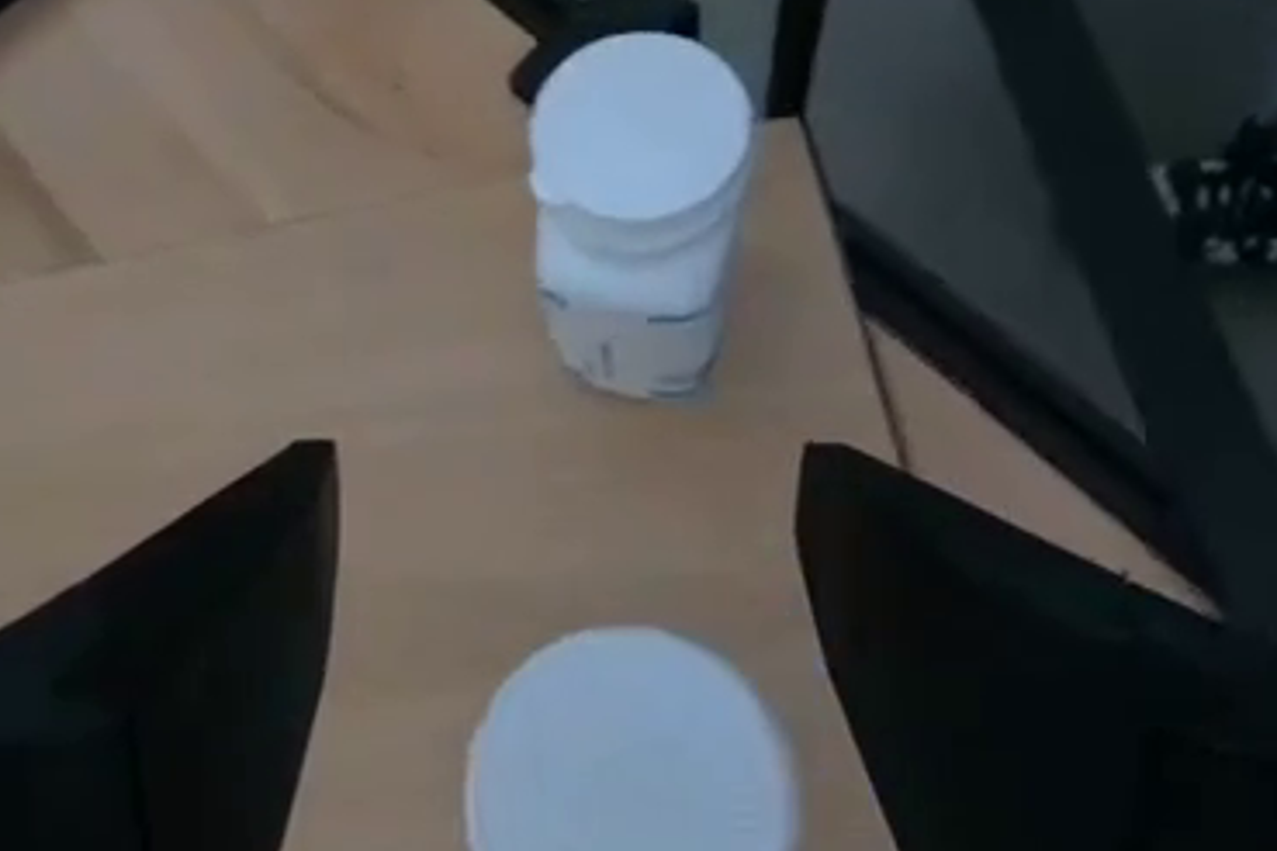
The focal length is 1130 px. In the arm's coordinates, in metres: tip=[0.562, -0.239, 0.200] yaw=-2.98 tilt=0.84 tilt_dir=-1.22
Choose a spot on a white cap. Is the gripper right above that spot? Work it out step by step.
White cap: pixel (631, 787)
Where the gripper would land: (644, 618)
Offset right in the image ≈ -0.004 m
Offset up in the image ≈ -0.022 m
Image right, in the arm's axes = (cos(yaw), sin(yaw)) = (cos(-2.98), sin(-2.98)) = (-0.987, -0.161)
Image up, in the arm's axes = (-sin(yaw), cos(yaw)) = (0.161, -0.987)
Move = offset right * image right + offset up * image up = -0.004 * (-0.987, -0.161) + (-0.022) * (0.161, -0.987) = (0.000, 0.022) m
Target = tip + move = (0.562, -0.239) + (0.000, 0.022) = (0.562, -0.217) m
Distance to move = sqrt(0.000^2 + 0.022^2) = 0.022 m
Lined up (within 0.02 m)? 0.022 >= 0.02, so no
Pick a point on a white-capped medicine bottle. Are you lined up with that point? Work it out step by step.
White-capped medicine bottle: pixel (638, 126)
Where the gripper would land: (644, 618)
Offset right in the image ≈ 0.005 m
Offset up in the image ≈ 0.084 m
Image right, in the arm's axes = (cos(yaw), sin(yaw)) = (cos(-2.98), sin(-2.98)) = (-0.987, -0.161)
Image up, in the arm's axes = (-sin(yaw), cos(yaw)) = (0.161, -0.987)
Move = offset right * image right + offset up * image up = 0.005 * (-0.987, -0.161) + 0.084 * (0.161, -0.987) = (0.009, -0.084) m
Target = tip + move = (0.562, -0.239) + (0.009, -0.084) = (0.571, -0.323) m
Distance to move = sqrt(0.009^2 + (-0.084)^2) = 0.084 m
Lined up (within 0.02 m)? 0.084 >= 0.02, so no
